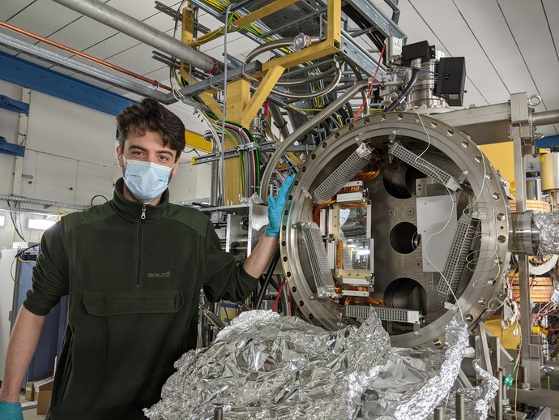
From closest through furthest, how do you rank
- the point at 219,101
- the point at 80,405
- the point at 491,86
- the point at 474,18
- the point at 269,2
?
the point at 80,405 < the point at 269,2 < the point at 219,101 < the point at 474,18 < the point at 491,86

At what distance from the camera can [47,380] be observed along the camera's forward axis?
3359 mm

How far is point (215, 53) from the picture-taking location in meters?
3.99

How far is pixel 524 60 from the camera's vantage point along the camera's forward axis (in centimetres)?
397

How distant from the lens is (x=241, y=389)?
0.90 meters

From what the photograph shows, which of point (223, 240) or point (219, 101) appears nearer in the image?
point (223, 240)

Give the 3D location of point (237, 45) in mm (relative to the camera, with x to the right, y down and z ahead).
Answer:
(-372, -1465, 3768)

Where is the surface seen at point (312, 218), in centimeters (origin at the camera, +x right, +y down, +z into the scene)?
(12, 3, 153)

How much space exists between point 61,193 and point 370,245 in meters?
4.30

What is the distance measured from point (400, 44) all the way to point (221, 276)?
1017 mm

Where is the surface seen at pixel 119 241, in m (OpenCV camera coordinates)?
(-0.49, 0.10, 1.29)

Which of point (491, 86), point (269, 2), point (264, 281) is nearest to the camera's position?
point (264, 281)

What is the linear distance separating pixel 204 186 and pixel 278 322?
550cm

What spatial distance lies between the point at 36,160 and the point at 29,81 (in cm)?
81

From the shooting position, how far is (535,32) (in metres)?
3.51

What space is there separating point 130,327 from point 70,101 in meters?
4.25

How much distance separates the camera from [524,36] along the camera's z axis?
141 inches

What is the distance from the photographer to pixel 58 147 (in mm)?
4680

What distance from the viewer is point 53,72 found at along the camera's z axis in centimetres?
451

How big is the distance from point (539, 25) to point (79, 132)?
4.66m

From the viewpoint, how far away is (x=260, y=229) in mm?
1475

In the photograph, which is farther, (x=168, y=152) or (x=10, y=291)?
(x=10, y=291)
